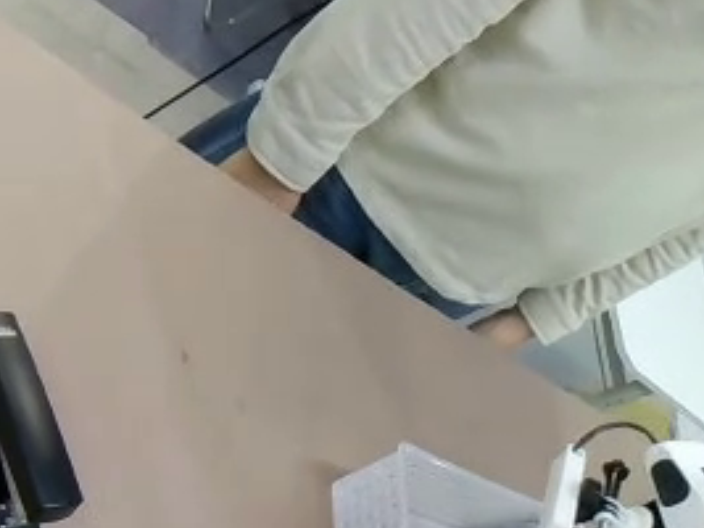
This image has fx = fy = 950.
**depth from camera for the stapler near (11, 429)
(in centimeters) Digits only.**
46.9

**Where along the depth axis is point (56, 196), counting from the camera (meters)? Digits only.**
0.598

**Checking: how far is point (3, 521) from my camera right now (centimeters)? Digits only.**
47.2

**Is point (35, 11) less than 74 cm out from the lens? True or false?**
False.

